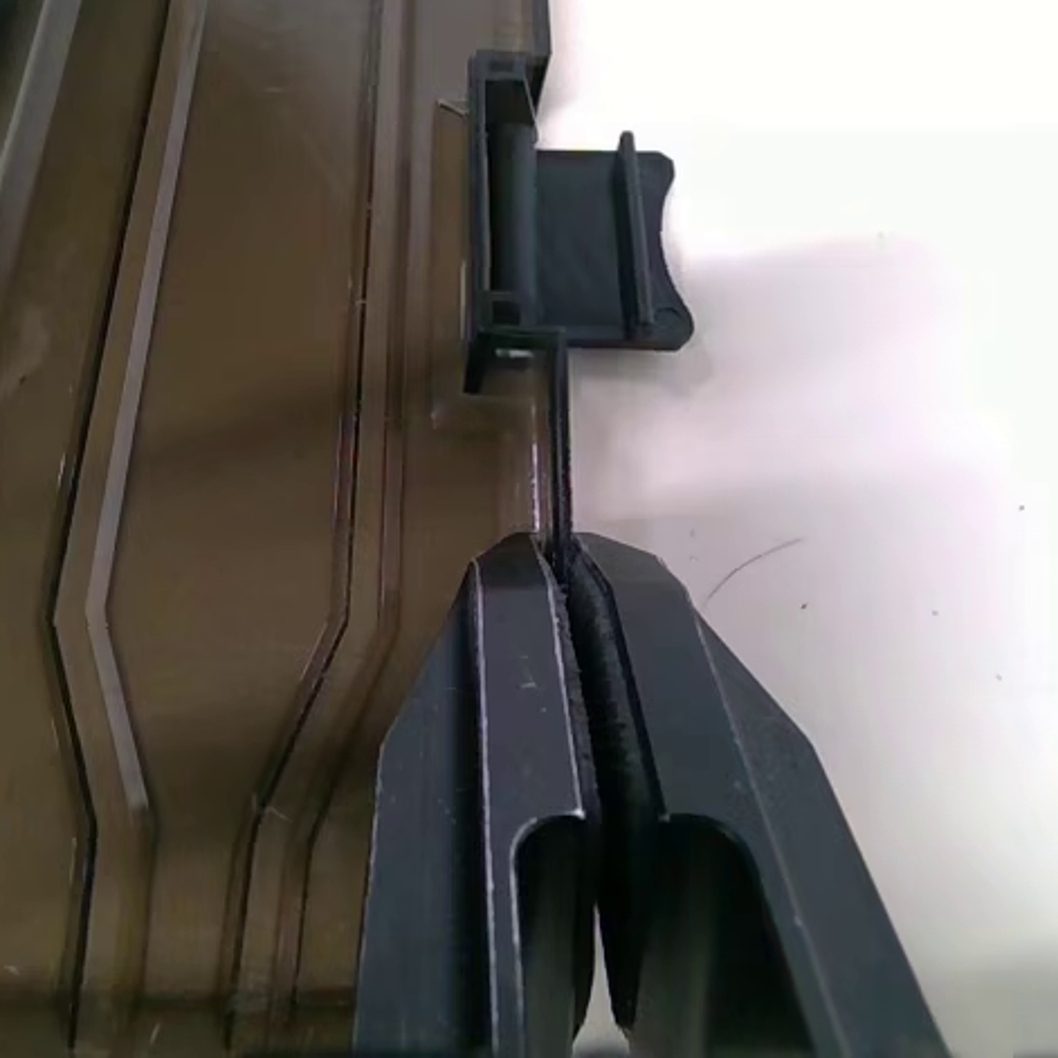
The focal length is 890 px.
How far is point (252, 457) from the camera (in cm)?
10.8
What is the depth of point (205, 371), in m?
0.112
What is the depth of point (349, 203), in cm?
12.4
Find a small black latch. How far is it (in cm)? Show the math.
Position in the image: (564, 225)
Endpoints: (470, 222), (659, 224)
Apparent span = sqrt((659 - 470)^2 + (224 - 222)^2) = 189 px
Actual span ≈ 2.5 cm
Distance from the camera = focal length * actual span / apparent span = 890 * 2.5 / 189 = 11.8 cm
